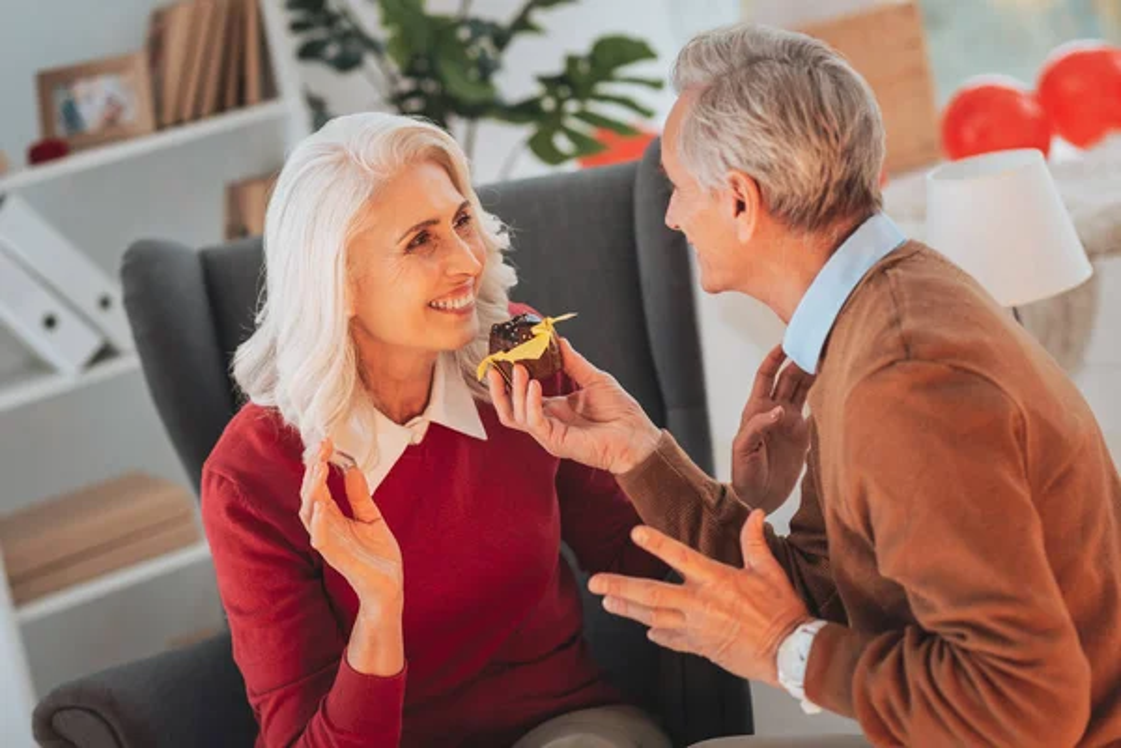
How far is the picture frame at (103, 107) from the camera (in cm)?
316.6
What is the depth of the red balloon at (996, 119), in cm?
397.1
